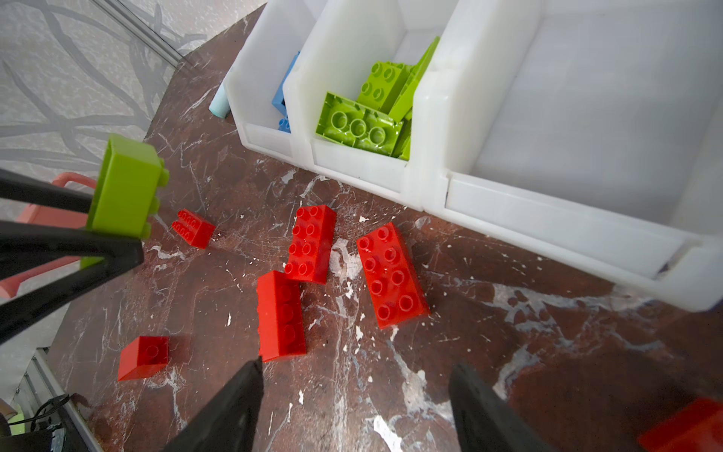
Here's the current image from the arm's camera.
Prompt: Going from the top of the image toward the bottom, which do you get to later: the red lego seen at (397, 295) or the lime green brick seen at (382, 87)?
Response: The red lego

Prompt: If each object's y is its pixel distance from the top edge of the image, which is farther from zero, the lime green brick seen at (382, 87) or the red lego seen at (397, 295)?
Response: The red lego

